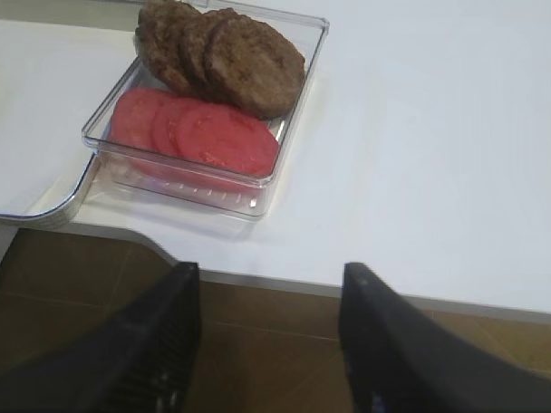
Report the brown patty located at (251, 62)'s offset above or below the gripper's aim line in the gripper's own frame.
4.2 cm up
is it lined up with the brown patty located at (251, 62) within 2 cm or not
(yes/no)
no
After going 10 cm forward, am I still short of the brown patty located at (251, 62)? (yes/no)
yes
